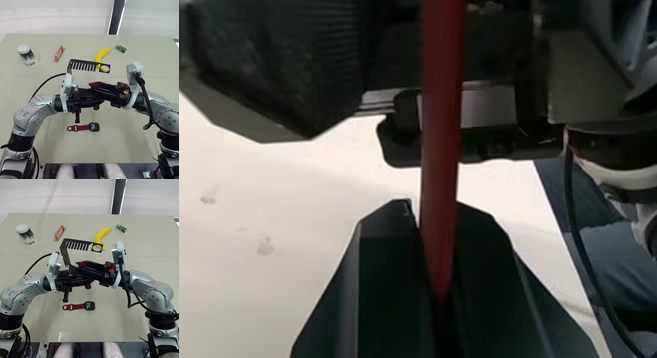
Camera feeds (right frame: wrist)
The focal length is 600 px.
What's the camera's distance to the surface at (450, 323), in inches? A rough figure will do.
Approx. 3 inches
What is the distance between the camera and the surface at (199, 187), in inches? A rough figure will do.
Approx. 14 inches
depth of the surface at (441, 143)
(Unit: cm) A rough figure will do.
Approx. 7 centimetres
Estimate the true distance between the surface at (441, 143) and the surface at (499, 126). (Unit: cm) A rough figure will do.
Approx. 6 centimetres
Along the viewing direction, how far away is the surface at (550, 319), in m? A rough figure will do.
Approx. 0.07 metres
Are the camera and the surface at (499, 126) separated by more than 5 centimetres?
Yes
